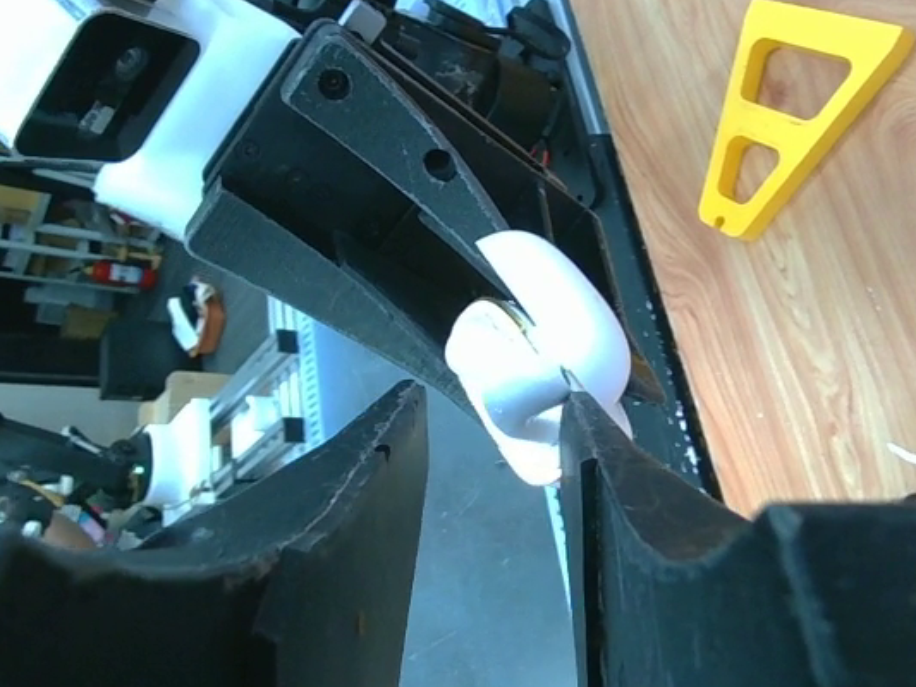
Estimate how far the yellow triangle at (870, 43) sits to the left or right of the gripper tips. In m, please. 0.174 m to the right
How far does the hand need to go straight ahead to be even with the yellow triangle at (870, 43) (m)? 0.246 m
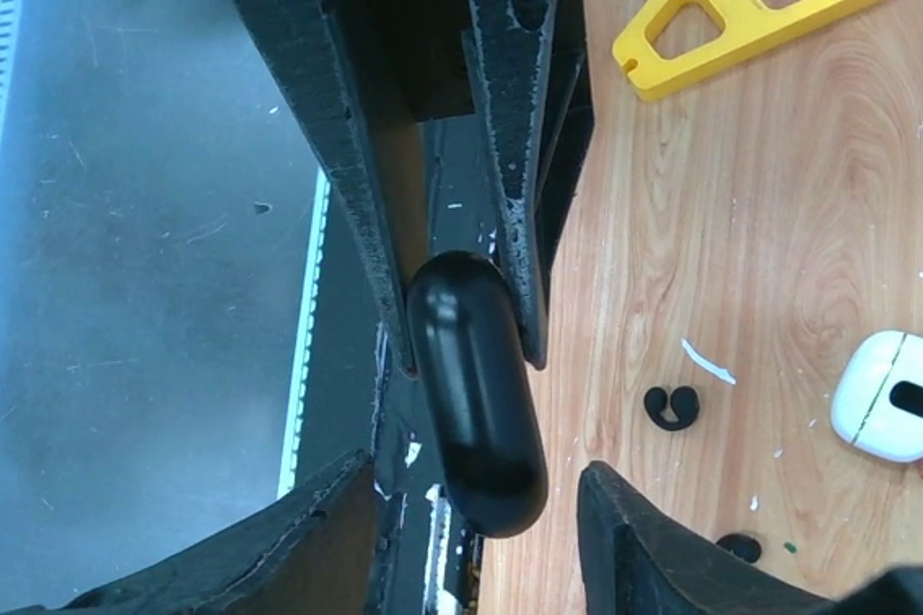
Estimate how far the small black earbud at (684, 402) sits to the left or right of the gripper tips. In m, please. 0.094 m to the right
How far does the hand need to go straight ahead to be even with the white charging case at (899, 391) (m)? 0.104 m
